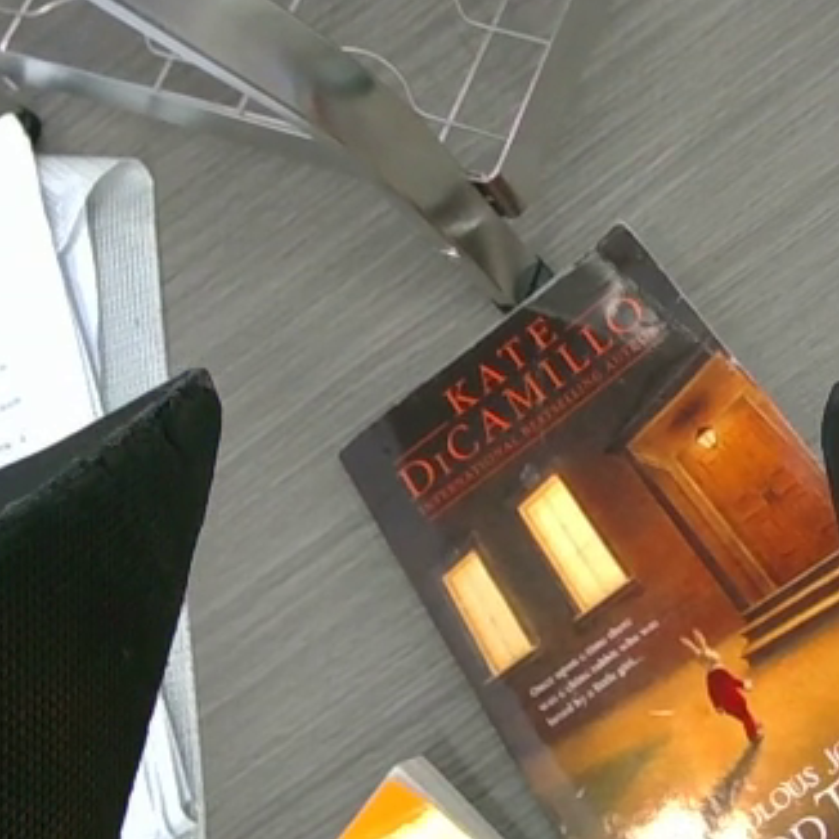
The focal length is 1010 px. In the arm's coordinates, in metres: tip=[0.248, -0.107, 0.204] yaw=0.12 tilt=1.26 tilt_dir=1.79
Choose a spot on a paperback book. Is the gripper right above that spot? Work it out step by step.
Paperback book: pixel (606, 513)
Going straight down, the gripper lands at: (695, 533)
Gap right in the image ≈ -0.027 m
Gap up in the image ≈ 0.007 m
Image right, in the arm's axes = (cos(yaw), sin(yaw)) = (cos(0.12), sin(0.12)) = (0.993, 0.120)
Image up, in the arm's axes = (-sin(yaw), cos(yaw)) = (-0.120, 0.993)
Move = gap right · image right + gap up · image up = -0.027 · (0.993, 0.120) + 0.007 · (-0.120, 0.993) = (-0.028, 0.004) m
Goal = tip + move = (0.248, -0.107) + (-0.028, 0.004) = (0.220, -0.103) m
Length of the move = √((-0.028)² + 0.004²) = 0.028 m
Lined up (within 0.02 m)? 0.028 ≥ 0.02, so no
